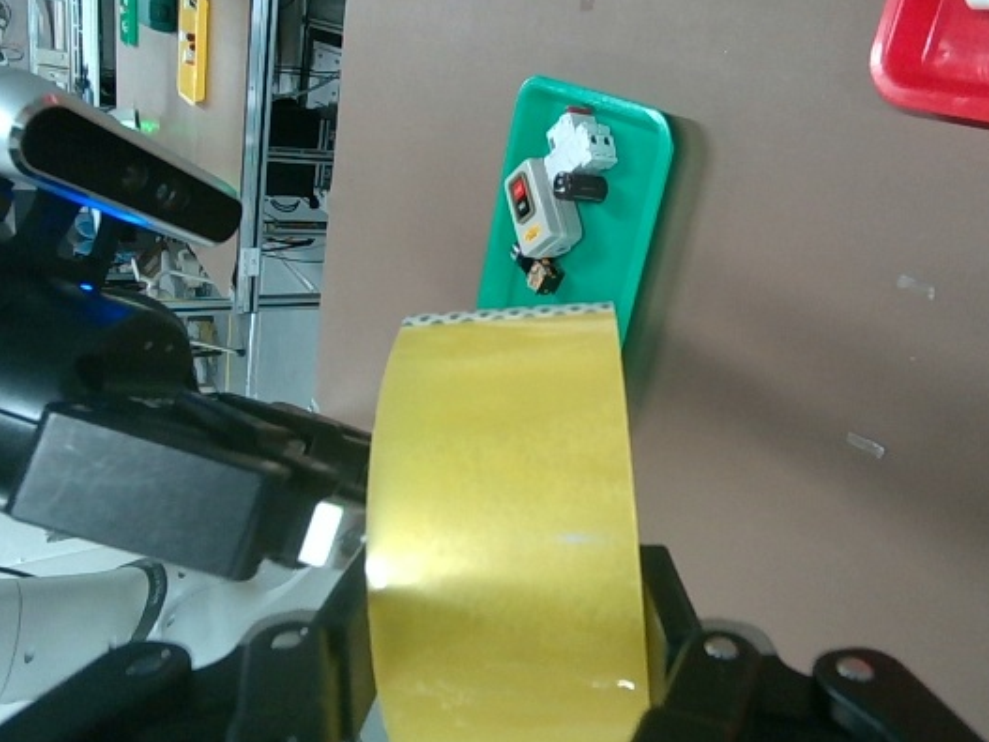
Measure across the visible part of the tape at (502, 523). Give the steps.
Actual span ≈ 5.0 cm
Edges: (369, 547), (635, 533)
Span in the image = sqrt((635 - 369)^2 + (547 - 533)^2) = 266 px
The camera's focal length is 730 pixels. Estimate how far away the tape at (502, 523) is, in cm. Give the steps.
Distance = focal length * actual span / span in the image = 730 * 5.0 / 266 = 13.7 cm
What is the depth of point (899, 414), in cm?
53.6
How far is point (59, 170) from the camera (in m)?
0.236
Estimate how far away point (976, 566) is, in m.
0.497
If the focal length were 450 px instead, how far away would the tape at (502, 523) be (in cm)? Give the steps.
Distance = focal length * actual span / span in the image = 450 * 5.0 / 266 = 8.5 cm
